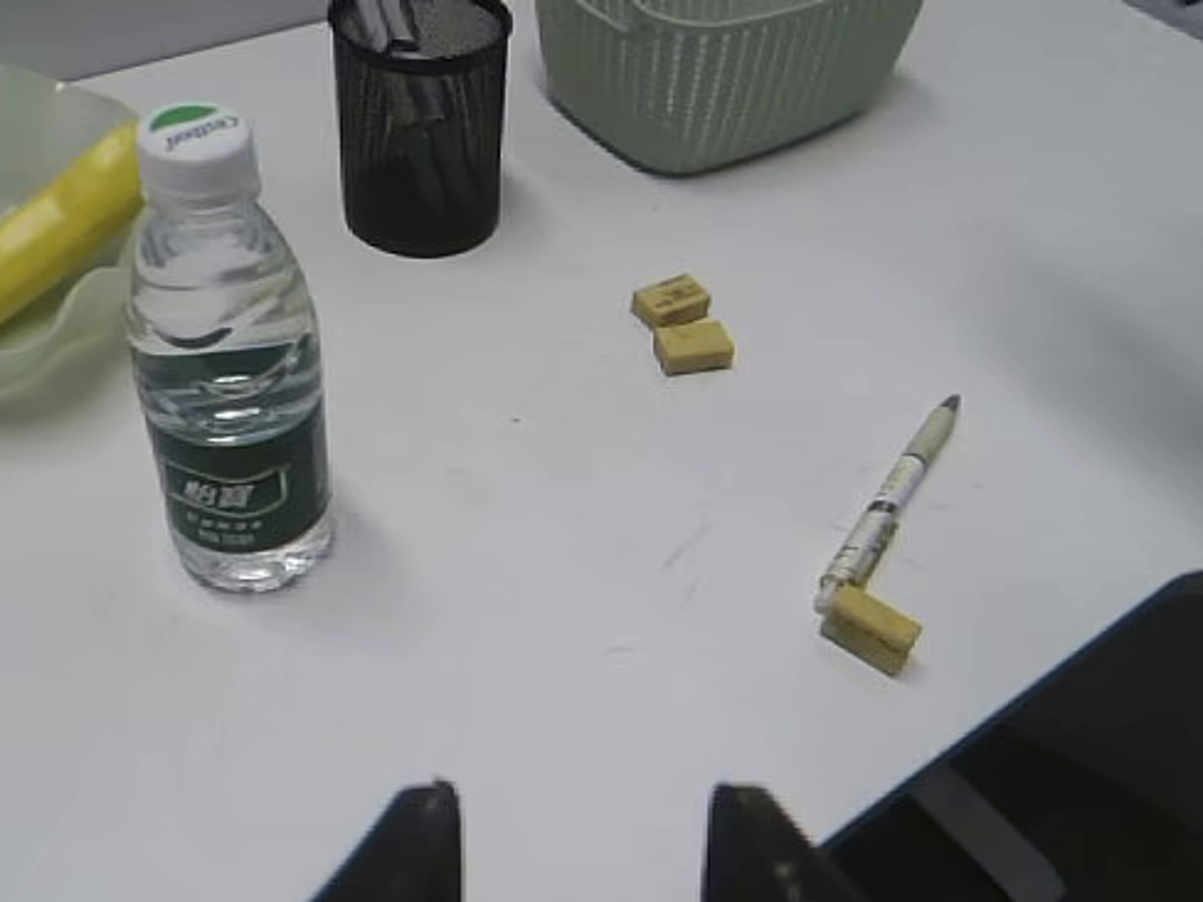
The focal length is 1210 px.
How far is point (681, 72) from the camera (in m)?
0.58
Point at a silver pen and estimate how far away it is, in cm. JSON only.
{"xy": [868, 536], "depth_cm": 47.5}
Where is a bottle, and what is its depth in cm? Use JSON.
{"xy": [223, 331], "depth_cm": 35.2}
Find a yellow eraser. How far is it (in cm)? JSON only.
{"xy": [864, 627], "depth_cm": 43.5}
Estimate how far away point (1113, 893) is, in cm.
113.1
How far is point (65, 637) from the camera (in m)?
0.42
